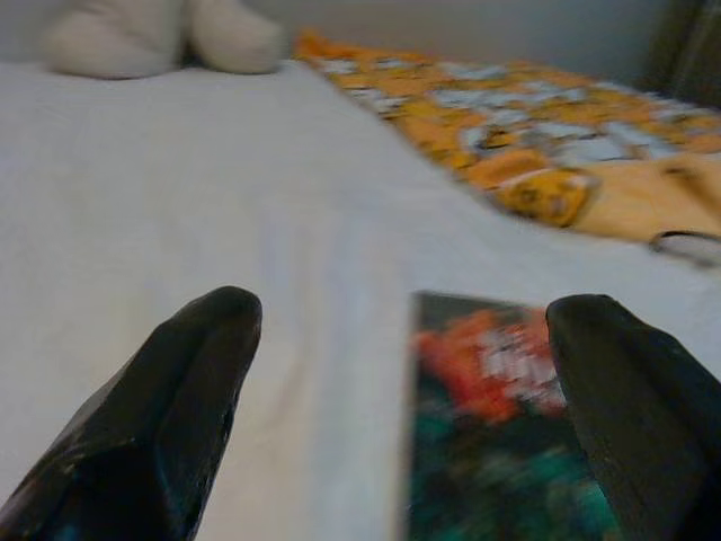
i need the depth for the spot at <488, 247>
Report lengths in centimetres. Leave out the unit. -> 45.5
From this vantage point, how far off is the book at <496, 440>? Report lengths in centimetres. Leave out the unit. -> 27.3
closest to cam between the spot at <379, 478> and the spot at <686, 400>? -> spot at <686, 400>
